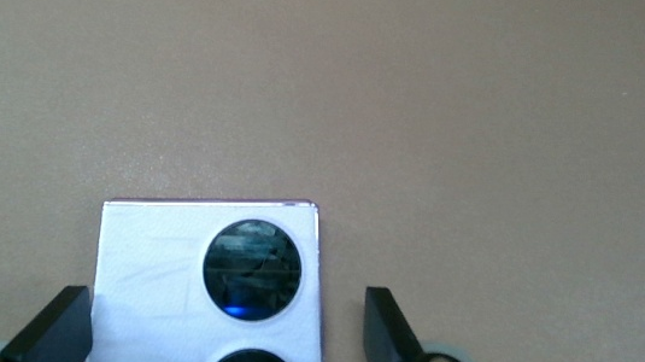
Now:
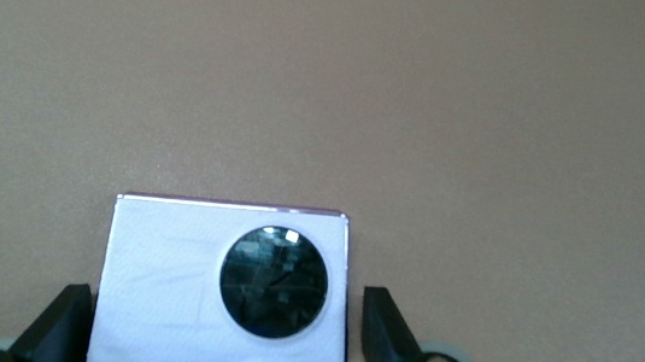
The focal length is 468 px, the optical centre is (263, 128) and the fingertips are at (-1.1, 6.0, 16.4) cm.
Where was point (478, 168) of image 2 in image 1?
[450, 164]
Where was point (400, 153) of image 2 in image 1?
[377, 152]
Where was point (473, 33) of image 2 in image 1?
[449, 35]
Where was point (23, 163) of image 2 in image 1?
[25, 168]
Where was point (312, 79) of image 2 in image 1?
[295, 82]
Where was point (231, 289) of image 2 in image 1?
[214, 279]
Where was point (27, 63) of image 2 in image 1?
[24, 72]
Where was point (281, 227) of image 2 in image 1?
[256, 220]
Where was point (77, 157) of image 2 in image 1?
[75, 161]
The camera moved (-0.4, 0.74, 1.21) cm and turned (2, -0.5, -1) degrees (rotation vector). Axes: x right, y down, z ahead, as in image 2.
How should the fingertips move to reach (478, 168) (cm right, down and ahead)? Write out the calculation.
Same point in image 1: (450, 164)
Lens distortion: small
Corrected for the turn = (450, 164) rotated by (-2, 0.5, 1) degrees = (455, 184)
Shift in x = 455 - 478 = -23 px
Pixels from centre = 455 - 263 = 192 px
Depth = (focal length * move right - pixels from centre * move ahead) / shift = (468 * (-0.4) - 192 * 1.21) / (-23) = (-187.2 - 232.32) / (-23) = -419.52 / (-23) = 18.2 cm
Right of the camera = (x - centre x) * depth / focal length = (478 - 263) * 18.2 / 468 = 8.4 cm
Down from the camera = (y - centre y) * depth / focal length = (168 - 128) * 18.2 / 468 = 1.6 cm
From the fingertips = (right, down, depth) - fingertips = (8.4, 1.6, 18.2) - (-1.1, 6.0, 16.4) = (9.5, -4.4, 1.8) cm
Would the fingertips close on that exact spot? no
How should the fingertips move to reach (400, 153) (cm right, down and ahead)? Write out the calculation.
Same point in image 1: (377, 152)
Lens distortion: small
Corrected for the turn = (377, 152) rotated by (-2, 0.5, 1) degrees = (381, 171)
Shift in x = 381 - 400 = -19 px
Pixels from centre = 381 - 263 = 118 px
Depth = (focal length * move right - pixels from centre * move ahead) / shift = (468 * (-0.4) - 118 * 1.21) / (-19) = (-187.2 - 142.78) / (-19) = -329.98 / (-19) = 17.4 cm
Right of the camera = (x - centre x) * depth / focal length = (400 - 263) * 17.4 / 468 = 5.1 cm
Down from the camera = (y - centre y) * depth / focal length = (153 - 128) * 17.4 / 468 = 0.9 cm
From the fingertips = (right, down, depth) - fingertips = (5.1, 0.9, 17.4) - (-1.1, 6.0, 16.4) = (6.2, -5.1, 1.0) cm
Would the fingertips close on that exact spot? no
